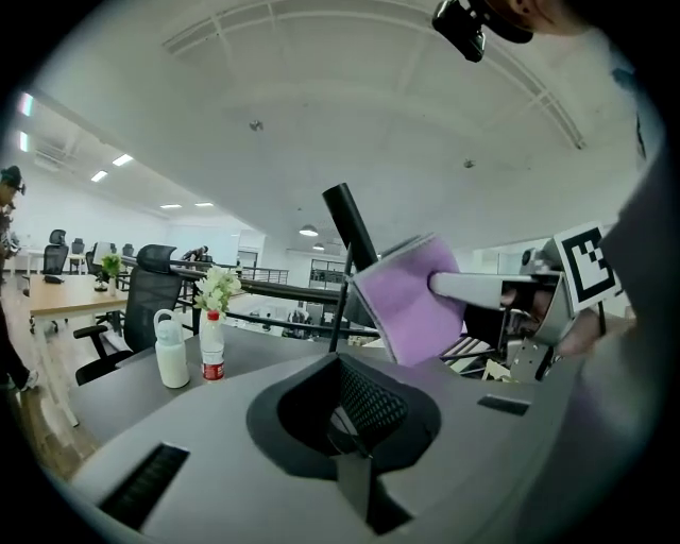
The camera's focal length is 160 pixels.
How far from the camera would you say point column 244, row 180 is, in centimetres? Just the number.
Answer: 271.6
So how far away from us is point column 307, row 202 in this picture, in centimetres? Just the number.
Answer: 442.5
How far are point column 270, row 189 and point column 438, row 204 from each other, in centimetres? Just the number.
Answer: 430.2
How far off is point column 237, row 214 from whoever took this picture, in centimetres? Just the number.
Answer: 304.2
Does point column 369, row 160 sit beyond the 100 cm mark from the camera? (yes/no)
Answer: Yes.
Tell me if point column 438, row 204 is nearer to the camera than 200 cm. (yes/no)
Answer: No.
